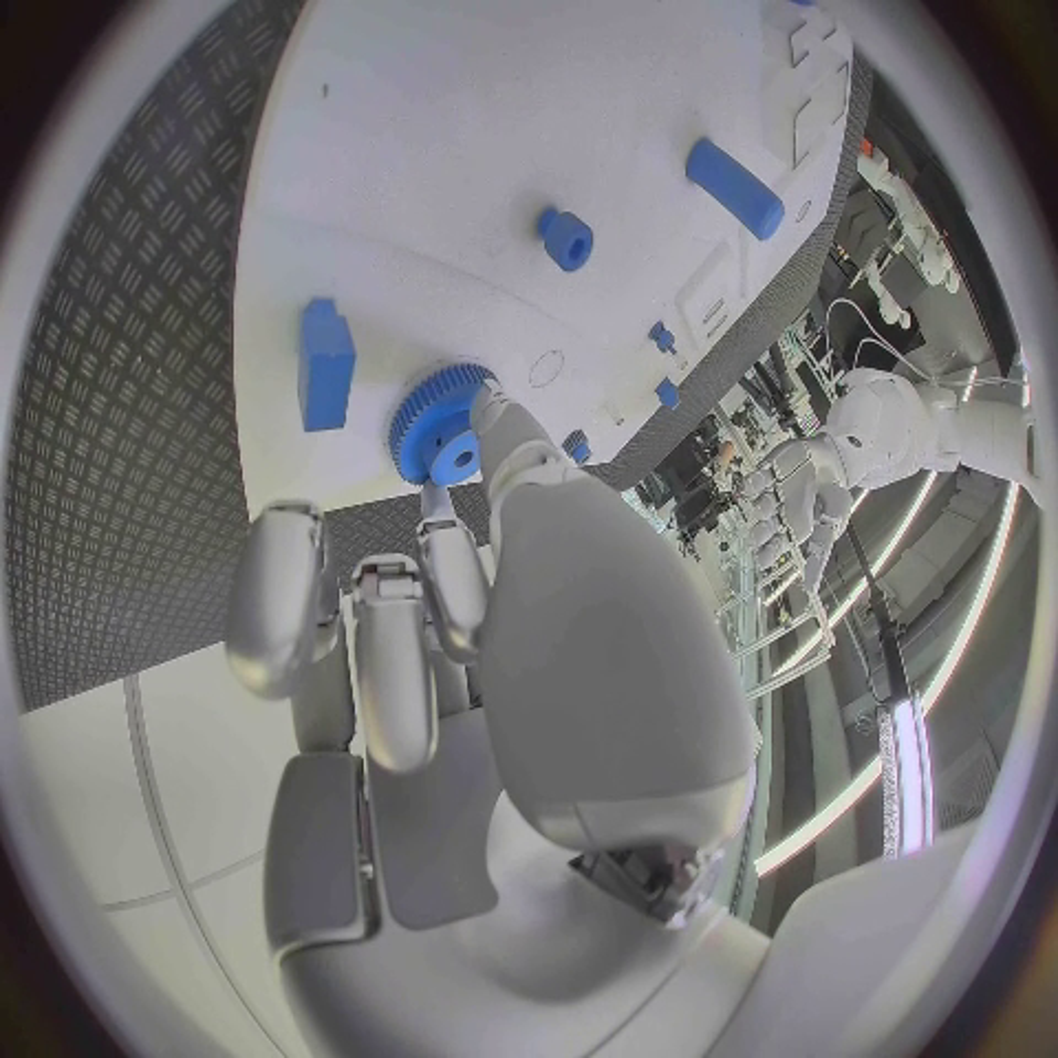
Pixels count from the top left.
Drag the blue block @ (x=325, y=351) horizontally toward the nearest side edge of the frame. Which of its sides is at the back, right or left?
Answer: Right
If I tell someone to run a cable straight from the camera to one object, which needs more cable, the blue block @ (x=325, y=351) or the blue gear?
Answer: The blue gear
